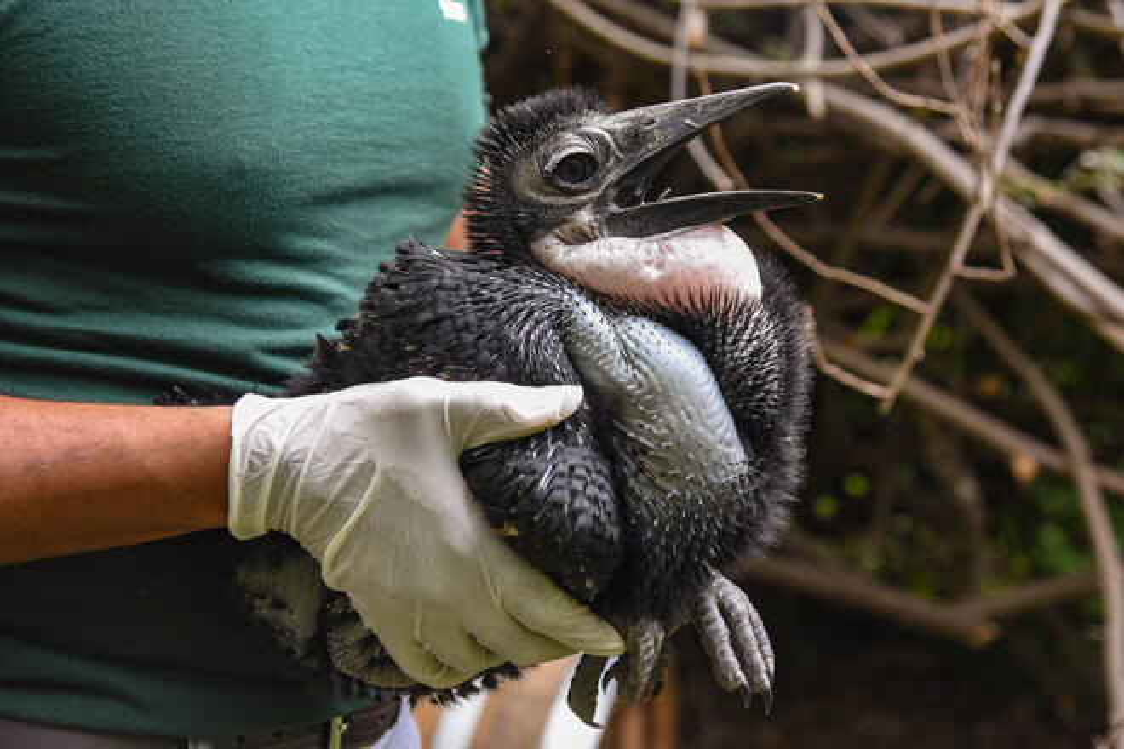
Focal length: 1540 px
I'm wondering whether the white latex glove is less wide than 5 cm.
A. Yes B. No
B
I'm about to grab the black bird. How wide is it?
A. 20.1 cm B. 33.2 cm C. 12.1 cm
A
